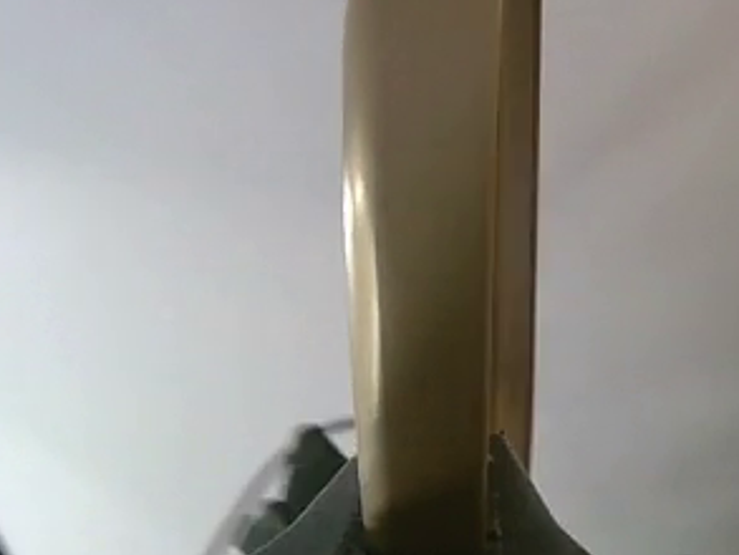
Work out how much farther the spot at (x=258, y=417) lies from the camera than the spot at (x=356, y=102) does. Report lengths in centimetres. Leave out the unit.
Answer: 88.4
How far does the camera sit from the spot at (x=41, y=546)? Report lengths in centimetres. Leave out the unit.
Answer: 105.1
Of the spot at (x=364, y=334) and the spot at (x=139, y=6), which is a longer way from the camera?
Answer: spot at (x=139, y=6)
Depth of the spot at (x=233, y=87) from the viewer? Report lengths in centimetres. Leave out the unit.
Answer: 86.7
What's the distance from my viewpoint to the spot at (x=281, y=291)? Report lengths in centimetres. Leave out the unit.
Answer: 92.1
